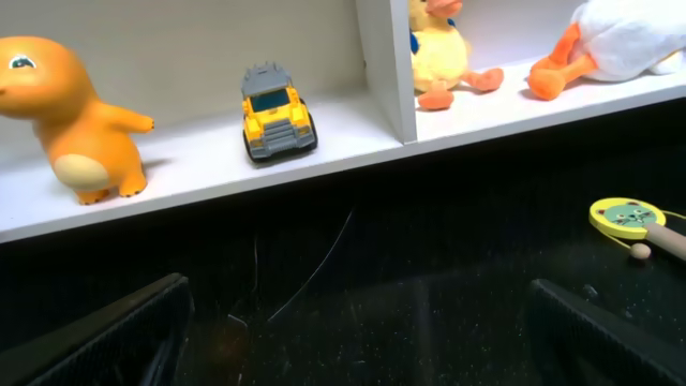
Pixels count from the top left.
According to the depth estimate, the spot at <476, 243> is 0.320 meters from the camera.
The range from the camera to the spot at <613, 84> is 0.309 meters.
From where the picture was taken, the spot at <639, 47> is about 0.287 meters away.
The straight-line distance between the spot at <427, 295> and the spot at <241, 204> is 0.269 meters.
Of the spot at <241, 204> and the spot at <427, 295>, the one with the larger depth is the spot at <241, 204>.
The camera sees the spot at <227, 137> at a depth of 0.386 meters.
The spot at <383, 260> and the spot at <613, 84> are 0.261 meters apart.
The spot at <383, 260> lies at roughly 0.326 meters from the camera.
